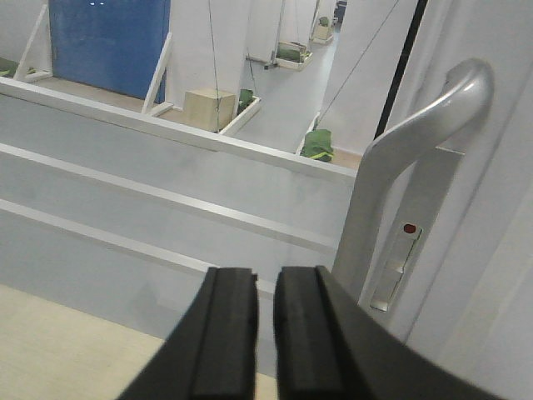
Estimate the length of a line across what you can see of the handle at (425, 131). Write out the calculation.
True size ≈ 16.6 cm
Opposite edges: (334, 265), (475, 59)
Apparent size = √((475 − 334)² + (265 − 59)²) = 250 px
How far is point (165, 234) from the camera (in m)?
0.388
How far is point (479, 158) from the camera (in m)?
0.288
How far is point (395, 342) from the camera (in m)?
0.081
